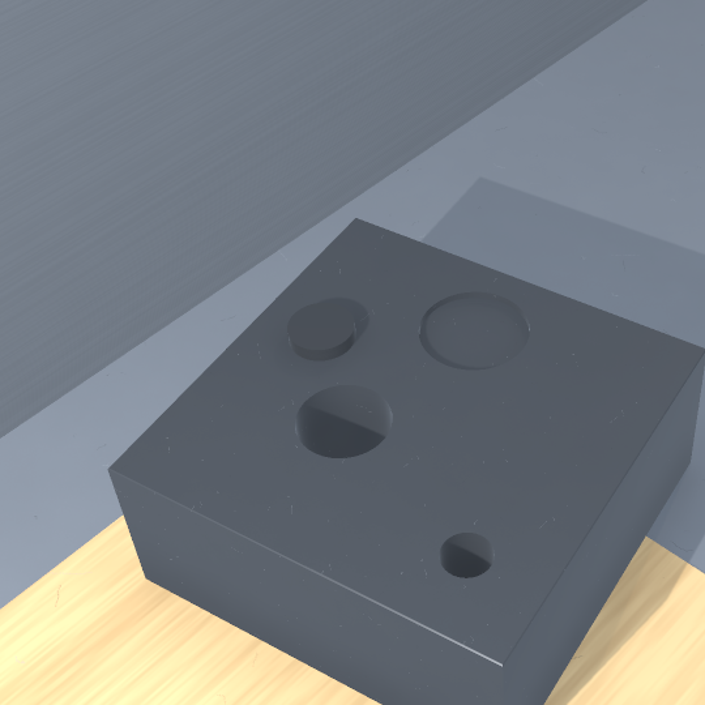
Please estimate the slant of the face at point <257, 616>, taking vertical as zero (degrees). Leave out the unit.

0

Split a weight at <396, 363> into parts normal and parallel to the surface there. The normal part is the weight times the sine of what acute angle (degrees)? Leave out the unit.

90

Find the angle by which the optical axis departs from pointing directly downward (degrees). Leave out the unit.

45

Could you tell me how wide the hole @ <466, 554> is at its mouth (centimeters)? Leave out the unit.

2.0

